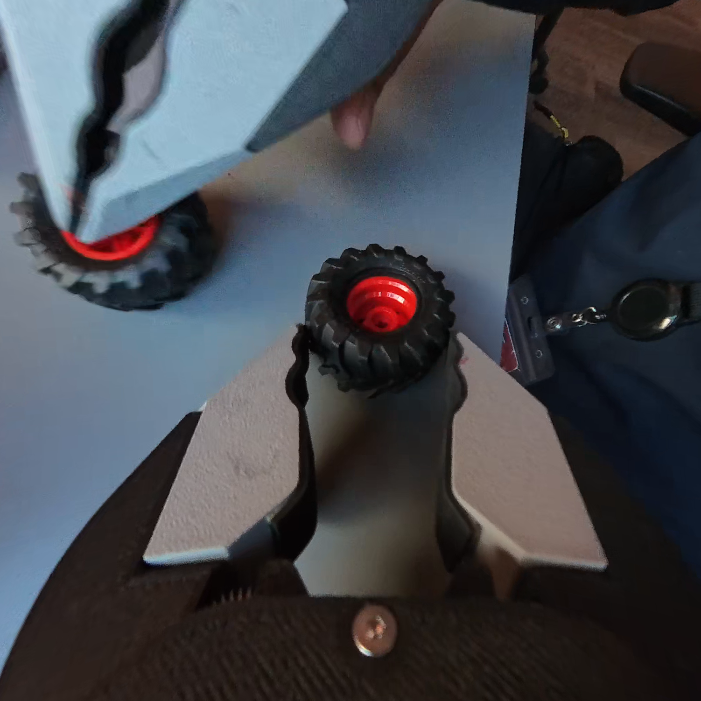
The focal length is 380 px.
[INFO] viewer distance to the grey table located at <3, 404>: 13 centimeters
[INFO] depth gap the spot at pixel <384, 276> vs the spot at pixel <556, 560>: 9 centimeters
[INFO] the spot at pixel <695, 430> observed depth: 16 centimeters
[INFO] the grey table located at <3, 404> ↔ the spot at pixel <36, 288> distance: 4 centimeters
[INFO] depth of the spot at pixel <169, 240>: 13 centimeters
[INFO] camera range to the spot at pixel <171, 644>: 5 centimeters
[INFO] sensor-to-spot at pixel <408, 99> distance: 21 centimeters
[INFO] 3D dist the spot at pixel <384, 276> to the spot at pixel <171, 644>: 12 centimeters
